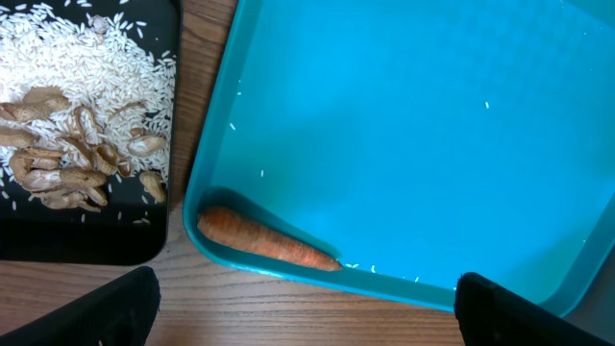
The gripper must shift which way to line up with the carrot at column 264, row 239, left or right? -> left
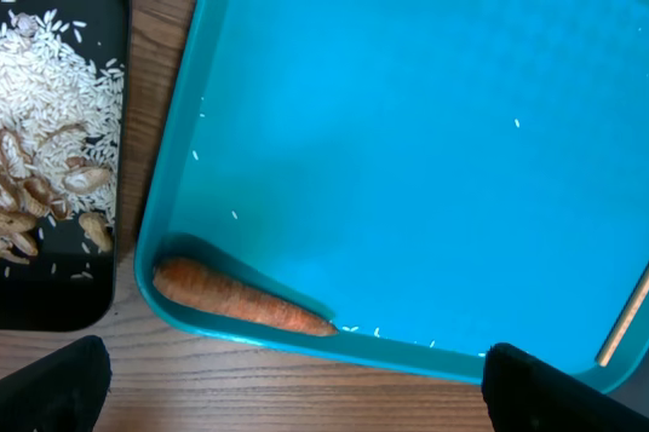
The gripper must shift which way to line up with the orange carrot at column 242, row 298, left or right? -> left
